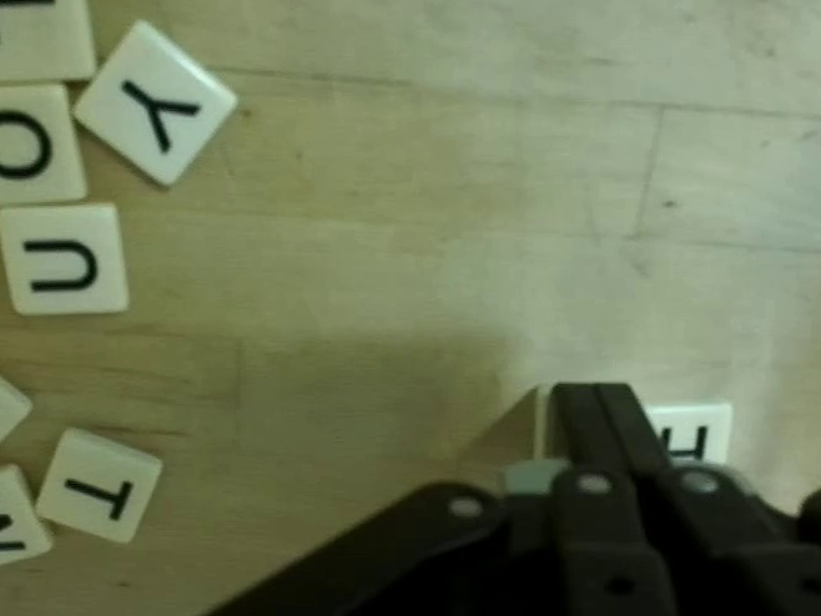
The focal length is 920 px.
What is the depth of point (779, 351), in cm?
17.3
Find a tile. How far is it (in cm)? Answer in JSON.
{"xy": [157, 104], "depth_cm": 14.2}
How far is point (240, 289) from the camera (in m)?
0.160
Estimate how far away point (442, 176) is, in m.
0.154
